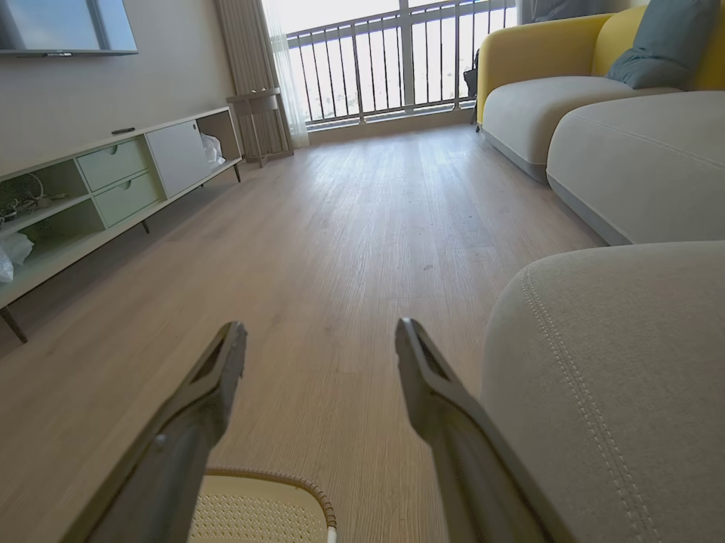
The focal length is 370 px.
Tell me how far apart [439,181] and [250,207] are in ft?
3.331

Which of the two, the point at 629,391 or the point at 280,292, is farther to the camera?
the point at 280,292

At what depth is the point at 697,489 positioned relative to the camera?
21.6 cm

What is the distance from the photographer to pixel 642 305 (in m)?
0.351

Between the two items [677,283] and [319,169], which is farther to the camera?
[319,169]

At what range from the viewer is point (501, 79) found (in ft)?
8.023

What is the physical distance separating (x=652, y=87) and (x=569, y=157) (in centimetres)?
50.9

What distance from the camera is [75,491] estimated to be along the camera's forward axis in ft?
2.049

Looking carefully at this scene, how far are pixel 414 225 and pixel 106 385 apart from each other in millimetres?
1155

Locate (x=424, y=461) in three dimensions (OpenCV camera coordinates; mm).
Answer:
(100, 316, 637)

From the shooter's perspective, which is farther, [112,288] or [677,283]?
[112,288]

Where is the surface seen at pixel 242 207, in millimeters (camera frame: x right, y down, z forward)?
(-667, -354, 2038)

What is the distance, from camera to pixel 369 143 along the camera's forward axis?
3.055 meters

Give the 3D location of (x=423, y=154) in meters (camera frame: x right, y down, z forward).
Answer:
(0.386, -0.750, 2.484)

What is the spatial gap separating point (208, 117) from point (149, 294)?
1518 millimetres

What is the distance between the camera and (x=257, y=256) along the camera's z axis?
56.94 inches

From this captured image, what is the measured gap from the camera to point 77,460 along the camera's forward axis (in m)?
0.686

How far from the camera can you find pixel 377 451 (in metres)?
0.659

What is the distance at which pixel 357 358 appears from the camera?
872 millimetres

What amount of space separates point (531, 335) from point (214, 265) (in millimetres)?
1269

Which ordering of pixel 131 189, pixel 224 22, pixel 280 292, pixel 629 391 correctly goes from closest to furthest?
pixel 629 391, pixel 280 292, pixel 131 189, pixel 224 22

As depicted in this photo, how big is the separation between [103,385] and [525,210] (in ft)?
4.927

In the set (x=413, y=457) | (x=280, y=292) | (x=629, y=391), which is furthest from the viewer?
(x=280, y=292)
